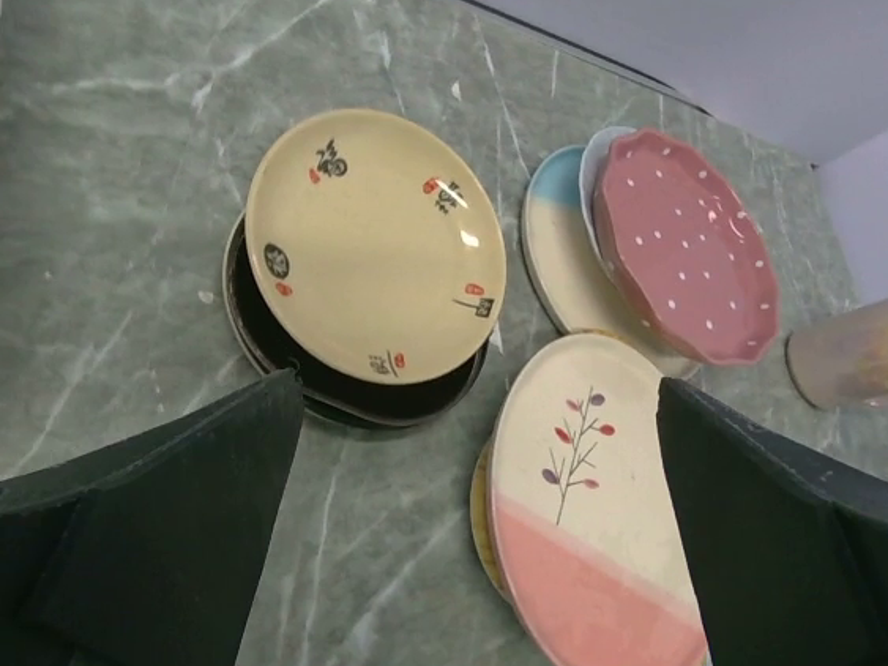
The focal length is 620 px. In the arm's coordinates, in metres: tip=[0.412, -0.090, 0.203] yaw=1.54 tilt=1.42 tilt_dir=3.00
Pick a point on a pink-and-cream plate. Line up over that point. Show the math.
Pink-and-cream plate: pixel (584, 520)
Where the gripper would land: (255, 510)
Gap right in the picture ≈ 0.172 m
Gap up in the picture ≈ 0.011 m
Picture right, in the arm's axes = (cos(yaw), sin(yaw)) = (cos(1.54), sin(1.54)) = (0.031, 1.000)
Picture up, in the arm's axes = (-sin(yaw), cos(yaw)) = (-1.000, 0.031)
Move = gap right · picture right + gap up · picture up = 0.172 · (0.031, 1.000) + 0.011 · (-1.000, 0.031) = (-0.006, 0.172) m
Target = tip + move = (0.412, -0.090) + (-0.006, 0.172) = (0.406, 0.082) m
Length of the move = √((-0.006)² + 0.172²) = 0.172 m
Lined up before the move (within 0.02 m)? 0.172 ≥ 0.02, so no
